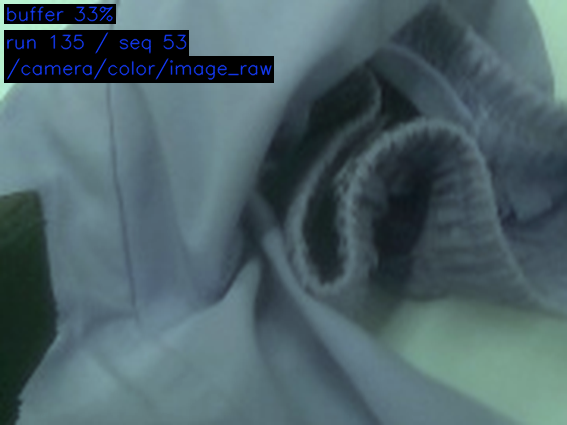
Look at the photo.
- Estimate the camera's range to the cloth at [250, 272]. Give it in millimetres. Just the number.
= 136
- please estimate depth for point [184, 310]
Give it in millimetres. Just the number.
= 134
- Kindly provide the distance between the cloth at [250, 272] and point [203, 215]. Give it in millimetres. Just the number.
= 15
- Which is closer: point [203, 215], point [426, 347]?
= point [203, 215]
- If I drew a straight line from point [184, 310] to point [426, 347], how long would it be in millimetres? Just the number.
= 69
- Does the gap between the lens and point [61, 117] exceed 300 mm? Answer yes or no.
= No.
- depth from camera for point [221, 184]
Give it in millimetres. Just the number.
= 133
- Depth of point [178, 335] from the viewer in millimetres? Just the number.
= 127
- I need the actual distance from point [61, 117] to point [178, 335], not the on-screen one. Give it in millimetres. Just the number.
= 54
